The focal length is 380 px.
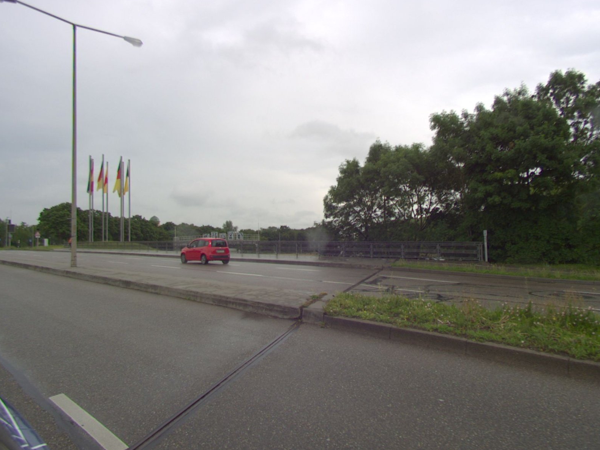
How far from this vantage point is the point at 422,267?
17.8m

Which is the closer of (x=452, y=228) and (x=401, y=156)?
(x=401, y=156)

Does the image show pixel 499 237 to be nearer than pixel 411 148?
Yes

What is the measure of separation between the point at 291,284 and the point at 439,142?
1328 cm

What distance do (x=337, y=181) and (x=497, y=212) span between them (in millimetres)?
11638

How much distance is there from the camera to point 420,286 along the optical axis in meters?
11.4

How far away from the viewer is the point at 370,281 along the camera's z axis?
42.2 feet

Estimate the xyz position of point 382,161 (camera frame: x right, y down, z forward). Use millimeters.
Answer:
(5024, -3726, 22753)

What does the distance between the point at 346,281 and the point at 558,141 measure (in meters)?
11.6

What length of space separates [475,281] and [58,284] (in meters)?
14.5

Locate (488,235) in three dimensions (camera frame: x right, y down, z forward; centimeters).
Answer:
(1037, 56, 2051)

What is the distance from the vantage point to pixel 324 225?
94.0ft

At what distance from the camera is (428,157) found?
21.0 meters

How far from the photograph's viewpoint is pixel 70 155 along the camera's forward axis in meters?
15.9

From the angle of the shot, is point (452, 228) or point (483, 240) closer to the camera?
point (483, 240)

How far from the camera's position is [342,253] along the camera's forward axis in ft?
91.3

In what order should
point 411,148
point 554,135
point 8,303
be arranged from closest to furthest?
point 8,303 → point 554,135 → point 411,148

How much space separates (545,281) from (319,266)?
11012 mm

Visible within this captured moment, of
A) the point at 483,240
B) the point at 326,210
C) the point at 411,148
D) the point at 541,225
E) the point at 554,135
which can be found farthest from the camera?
the point at 326,210

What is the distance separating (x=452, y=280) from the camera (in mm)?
13823

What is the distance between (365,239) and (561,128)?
15.6 meters

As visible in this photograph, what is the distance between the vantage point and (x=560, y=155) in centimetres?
1664

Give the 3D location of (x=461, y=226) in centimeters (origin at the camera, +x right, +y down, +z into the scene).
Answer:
(1026, 13, 2370)
